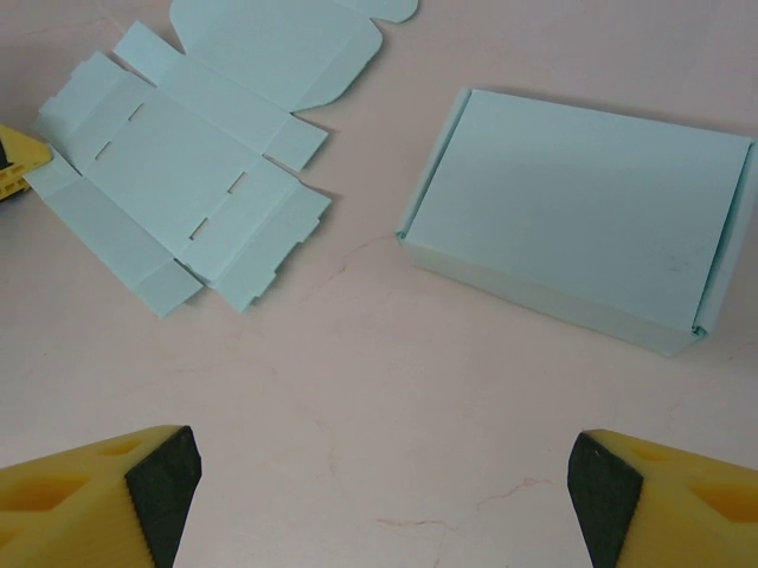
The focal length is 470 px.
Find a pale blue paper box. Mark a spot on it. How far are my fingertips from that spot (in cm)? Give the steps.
Where the fingertips would meet: pixel (383, 450), depth ≈ 9.4 cm
Pale blue paper box: pixel (604, 221), depth ≈ 22.5 cm
Forward = object depth - fingertip depth = 22.5 - 9.4 = 13.1 cm
Right of the fingertips ≈ 10.9 cm
Down from the fingertips ≈ -6.4 cm
Straight-line distance = √(forward² + right² + down²) = √(13.1² + 10.9² + (-6.4)²) = 18.2 cm
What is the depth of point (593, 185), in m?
0.232
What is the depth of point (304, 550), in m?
0.256
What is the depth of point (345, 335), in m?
0.289
